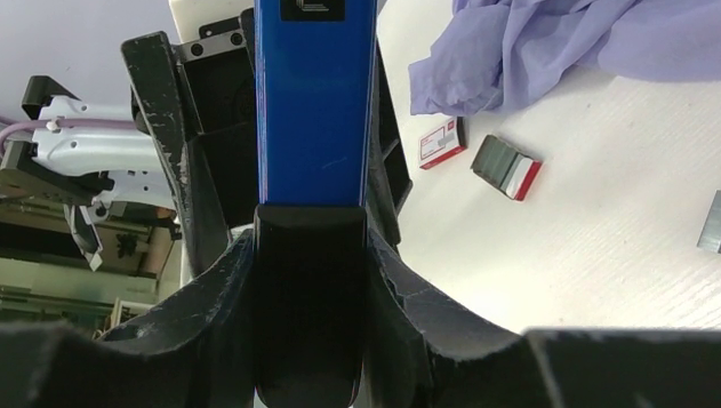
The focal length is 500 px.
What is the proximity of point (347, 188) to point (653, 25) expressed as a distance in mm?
316

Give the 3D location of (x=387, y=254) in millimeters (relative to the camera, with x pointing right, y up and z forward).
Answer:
(6, -12, 119)

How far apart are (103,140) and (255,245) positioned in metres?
0.35

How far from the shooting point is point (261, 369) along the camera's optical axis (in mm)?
121

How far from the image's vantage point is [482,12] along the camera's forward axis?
418mm

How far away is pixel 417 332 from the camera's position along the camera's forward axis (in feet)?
0.24

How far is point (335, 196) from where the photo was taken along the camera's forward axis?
11.1cm

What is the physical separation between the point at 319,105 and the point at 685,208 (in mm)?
315

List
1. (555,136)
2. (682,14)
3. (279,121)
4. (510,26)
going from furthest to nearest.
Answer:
(555,136) → (510,26) → (682,14) → (279,121)

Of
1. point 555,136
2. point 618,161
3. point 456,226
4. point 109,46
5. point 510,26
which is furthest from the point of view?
point 109,46

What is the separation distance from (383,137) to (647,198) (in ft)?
0.73

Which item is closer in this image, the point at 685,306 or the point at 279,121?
the point at 279,121

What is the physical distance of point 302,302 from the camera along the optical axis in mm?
116

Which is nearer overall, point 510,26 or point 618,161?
point 618,161

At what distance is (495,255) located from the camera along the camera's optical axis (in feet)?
1.53

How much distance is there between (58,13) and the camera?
2.319 feet

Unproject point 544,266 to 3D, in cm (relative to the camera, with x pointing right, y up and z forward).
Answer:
(14.8, -5.0, 41.8)

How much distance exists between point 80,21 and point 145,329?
32.47 inches

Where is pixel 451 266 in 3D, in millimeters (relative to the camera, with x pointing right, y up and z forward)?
(91, -63, 514)

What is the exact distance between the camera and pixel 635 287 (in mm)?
351

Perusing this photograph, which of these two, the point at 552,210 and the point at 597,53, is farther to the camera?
the point at 552,210

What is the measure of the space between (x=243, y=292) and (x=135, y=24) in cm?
78.3

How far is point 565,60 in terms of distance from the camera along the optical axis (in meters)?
0.39
